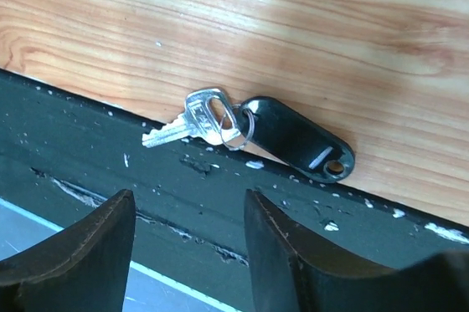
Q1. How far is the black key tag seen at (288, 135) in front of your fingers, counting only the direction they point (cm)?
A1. 1.2 cm

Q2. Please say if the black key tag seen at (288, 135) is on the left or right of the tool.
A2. Right

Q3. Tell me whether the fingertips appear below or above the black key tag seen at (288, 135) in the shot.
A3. Below

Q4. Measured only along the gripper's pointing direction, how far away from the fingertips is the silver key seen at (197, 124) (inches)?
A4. 1.1 in

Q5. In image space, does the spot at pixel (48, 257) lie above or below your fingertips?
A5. Below

